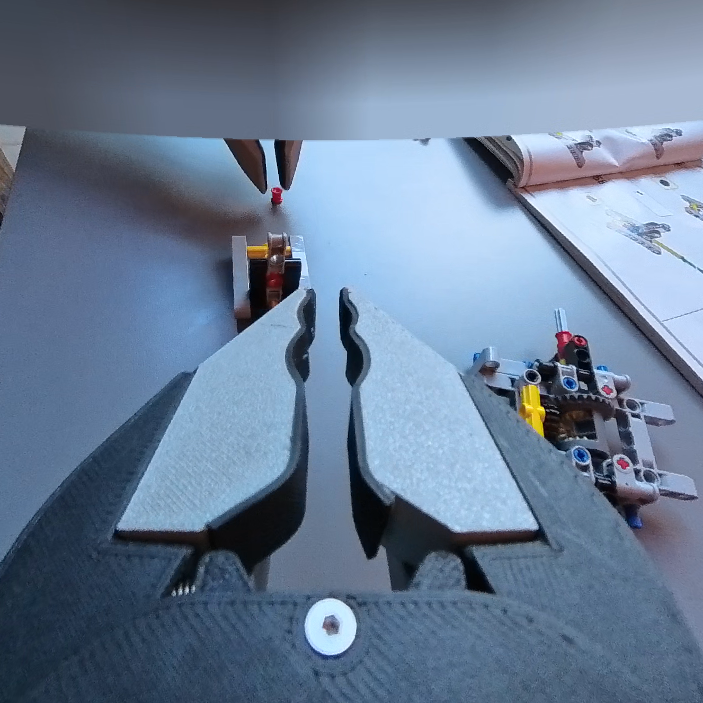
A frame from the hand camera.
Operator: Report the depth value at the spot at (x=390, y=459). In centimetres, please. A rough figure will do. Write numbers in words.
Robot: eight centimetres
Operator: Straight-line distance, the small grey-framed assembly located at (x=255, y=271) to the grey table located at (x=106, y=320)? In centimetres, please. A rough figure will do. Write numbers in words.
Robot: eight centimetres
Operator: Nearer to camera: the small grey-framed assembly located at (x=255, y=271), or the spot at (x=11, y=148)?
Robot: the small grey-framed assembly located at (x=255, y=271)
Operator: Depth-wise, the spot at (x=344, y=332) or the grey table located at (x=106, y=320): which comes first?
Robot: the spot at (x=344, y=332)
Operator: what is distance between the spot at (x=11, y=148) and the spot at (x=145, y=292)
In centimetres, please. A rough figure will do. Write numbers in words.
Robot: one hundred fifty-six centimetres
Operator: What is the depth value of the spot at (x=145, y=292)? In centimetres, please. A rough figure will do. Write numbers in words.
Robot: twenty-two centimetres
